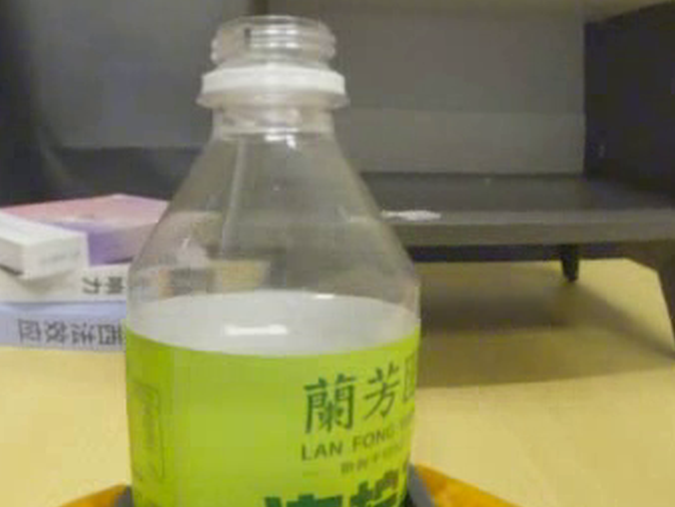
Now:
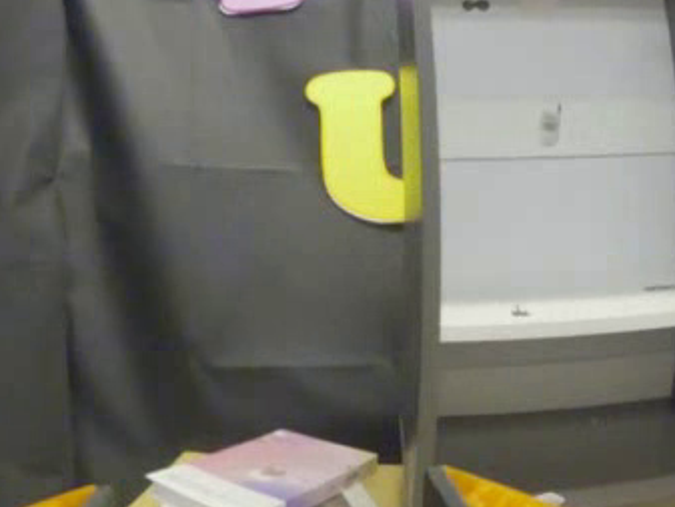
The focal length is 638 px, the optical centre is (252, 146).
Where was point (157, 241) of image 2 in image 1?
[16, 25]
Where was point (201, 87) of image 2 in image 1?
out of view
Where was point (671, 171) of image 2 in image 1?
out of view
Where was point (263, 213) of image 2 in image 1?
out of view
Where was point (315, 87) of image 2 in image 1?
out of view
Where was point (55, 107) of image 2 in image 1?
out of view
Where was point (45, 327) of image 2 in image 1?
out of view
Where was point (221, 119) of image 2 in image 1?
out of view
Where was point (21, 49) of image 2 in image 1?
out of view
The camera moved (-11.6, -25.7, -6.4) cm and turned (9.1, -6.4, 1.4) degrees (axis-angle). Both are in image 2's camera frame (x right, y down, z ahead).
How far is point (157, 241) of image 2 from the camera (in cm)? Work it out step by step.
Same point in image 1: (16, 25)
Lens distortion: too large to triangulate
Depth by eye ≈ 115.3 cm
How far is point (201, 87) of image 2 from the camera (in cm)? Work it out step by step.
Same point in image 1: out of view, so can't triangulate
Depth by eye ≈ 122.7 cm
